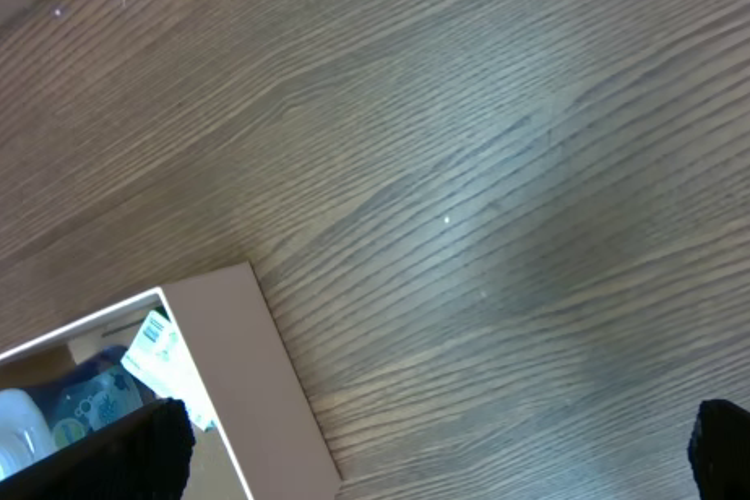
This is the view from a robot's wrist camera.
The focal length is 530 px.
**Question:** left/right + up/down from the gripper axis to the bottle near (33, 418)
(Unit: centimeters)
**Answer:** The alignment correction needed for the bottle near (33, 418) in the end effector's frame is 25 cm left and 17 cm down.

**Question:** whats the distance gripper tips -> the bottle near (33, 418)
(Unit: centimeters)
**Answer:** Straight-line range from the fingertips to the bottle near (33, 418): 35 cm.

